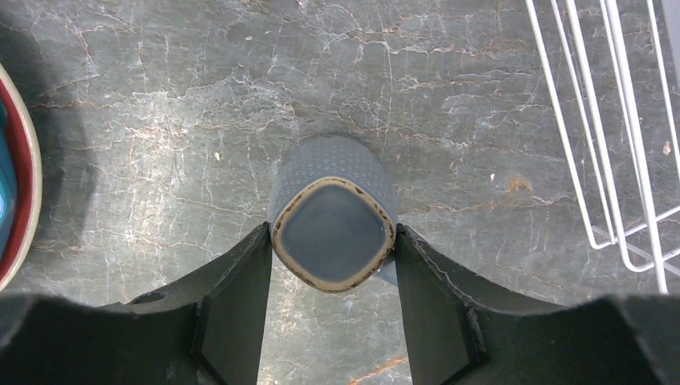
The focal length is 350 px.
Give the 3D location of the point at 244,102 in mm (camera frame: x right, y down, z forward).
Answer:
(-59, -57, 216)

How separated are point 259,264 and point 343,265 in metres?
0.03

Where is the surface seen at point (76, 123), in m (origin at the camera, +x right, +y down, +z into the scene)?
(-0.157, -0.042, 0.206)

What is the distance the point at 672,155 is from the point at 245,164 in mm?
321

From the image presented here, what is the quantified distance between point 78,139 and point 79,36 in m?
0.06

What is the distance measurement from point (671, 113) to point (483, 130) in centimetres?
15.1

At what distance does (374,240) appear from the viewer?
0.13m

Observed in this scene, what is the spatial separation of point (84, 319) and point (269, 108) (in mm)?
191

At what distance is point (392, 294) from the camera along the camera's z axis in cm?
25.6

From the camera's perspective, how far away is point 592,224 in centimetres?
26.8

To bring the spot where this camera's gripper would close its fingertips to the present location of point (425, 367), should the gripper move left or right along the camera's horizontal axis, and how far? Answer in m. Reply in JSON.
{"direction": "right", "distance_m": 0.026}

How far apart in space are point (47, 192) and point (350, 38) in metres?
0.21

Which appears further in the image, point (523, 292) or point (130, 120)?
point (523, 292)

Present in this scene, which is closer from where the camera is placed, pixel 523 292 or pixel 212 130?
pixel 212 130

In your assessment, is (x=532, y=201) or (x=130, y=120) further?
(x=532, y=201)

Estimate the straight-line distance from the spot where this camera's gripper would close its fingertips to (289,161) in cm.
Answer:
8.5

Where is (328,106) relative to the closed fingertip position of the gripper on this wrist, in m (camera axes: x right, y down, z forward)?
(-0.005, -0.073, 0.074)

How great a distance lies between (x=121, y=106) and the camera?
20.7 cm

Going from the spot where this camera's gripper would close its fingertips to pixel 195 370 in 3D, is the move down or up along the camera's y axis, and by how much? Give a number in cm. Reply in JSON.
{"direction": "down", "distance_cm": 1.8}

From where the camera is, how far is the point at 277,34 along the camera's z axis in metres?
0.21

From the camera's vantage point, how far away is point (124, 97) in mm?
207

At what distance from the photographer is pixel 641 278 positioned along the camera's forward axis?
28.5 cm

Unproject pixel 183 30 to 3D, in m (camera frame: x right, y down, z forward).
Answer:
(-0.092, -0.097, 0.204)

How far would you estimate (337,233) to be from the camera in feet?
0.43

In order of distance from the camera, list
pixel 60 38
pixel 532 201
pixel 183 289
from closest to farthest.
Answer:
pixel 183 289, pixel 60 38, pixel 532 201

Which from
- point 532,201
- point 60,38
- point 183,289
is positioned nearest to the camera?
point 183,289

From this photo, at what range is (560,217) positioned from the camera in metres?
0.26
